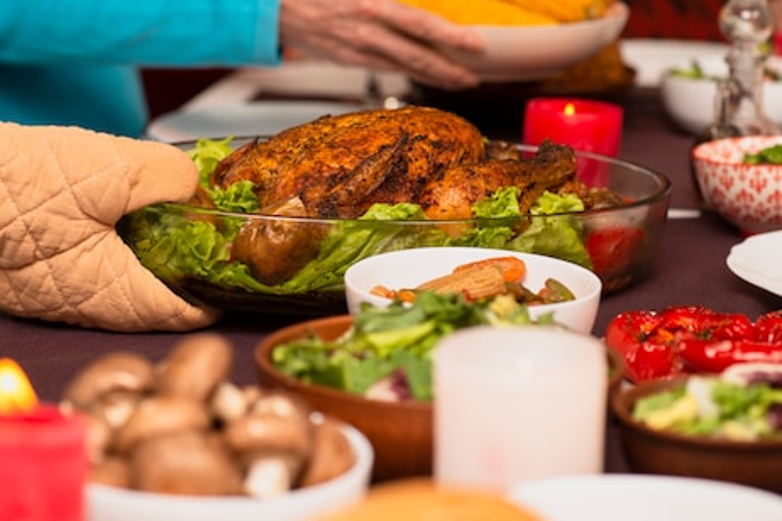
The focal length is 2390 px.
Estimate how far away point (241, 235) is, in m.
1.441
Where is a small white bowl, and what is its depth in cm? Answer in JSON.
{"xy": [449, 257], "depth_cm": 142.4}
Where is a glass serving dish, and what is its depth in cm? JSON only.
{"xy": [332, 246], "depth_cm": 143.4}
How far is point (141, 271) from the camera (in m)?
1.448
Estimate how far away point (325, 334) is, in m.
1.261
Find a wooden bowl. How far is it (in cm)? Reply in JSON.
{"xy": [373, 416], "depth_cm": 117.3}
